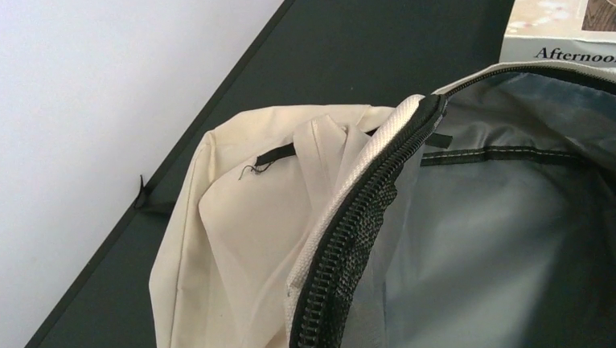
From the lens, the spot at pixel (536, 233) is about 27.6 centimeters away.
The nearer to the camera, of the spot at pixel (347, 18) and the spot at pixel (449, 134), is the spot at pixel (449, 134).
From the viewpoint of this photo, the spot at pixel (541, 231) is 27.6 centimeters away.
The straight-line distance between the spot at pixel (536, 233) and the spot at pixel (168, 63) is 45.3 centimeters.
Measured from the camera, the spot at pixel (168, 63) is 46.2 centimeters away.
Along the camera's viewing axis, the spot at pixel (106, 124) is 43.1 centimeters out.
